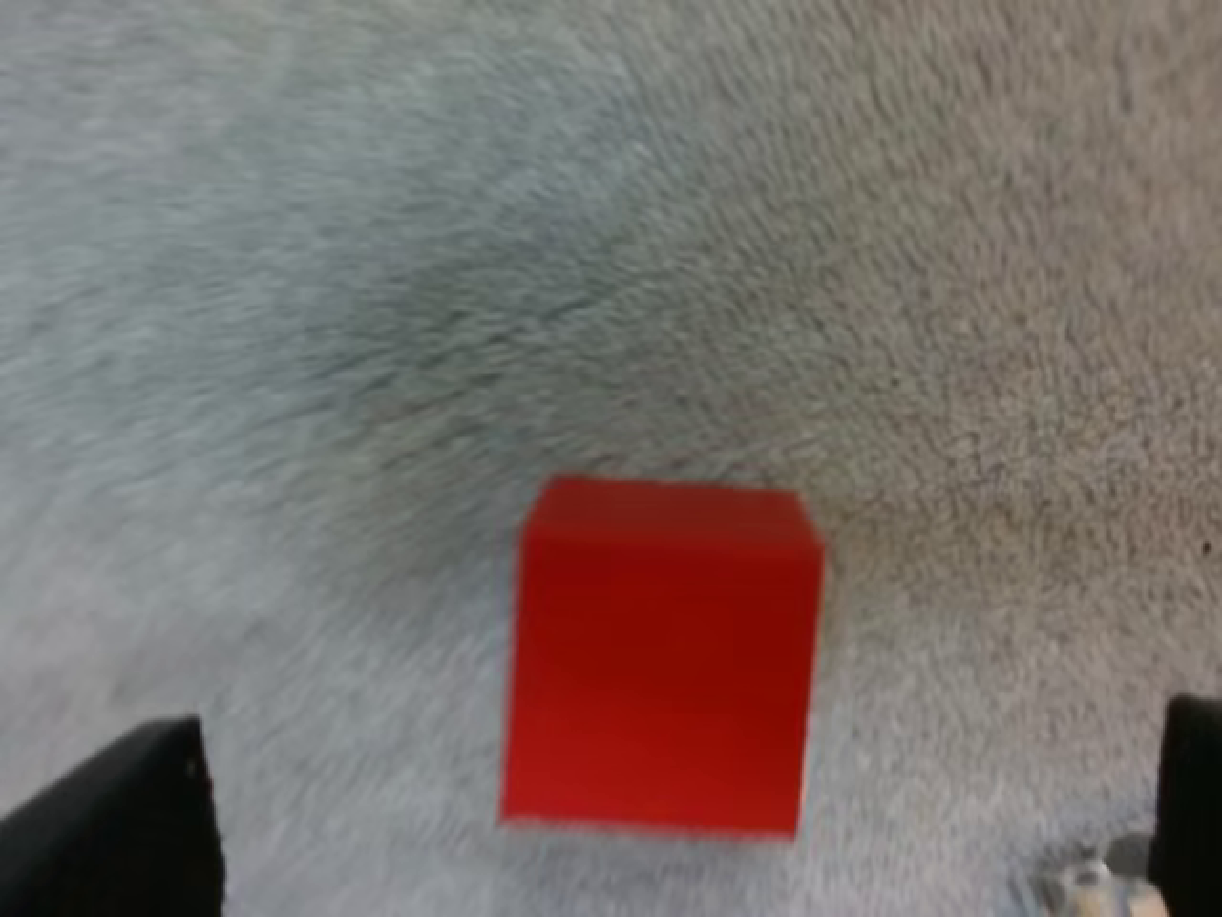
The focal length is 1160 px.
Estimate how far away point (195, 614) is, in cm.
19.0
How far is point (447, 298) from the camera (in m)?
0.181
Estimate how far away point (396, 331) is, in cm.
18.2
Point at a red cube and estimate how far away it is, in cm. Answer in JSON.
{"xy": [661, 656], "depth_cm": 15.3}
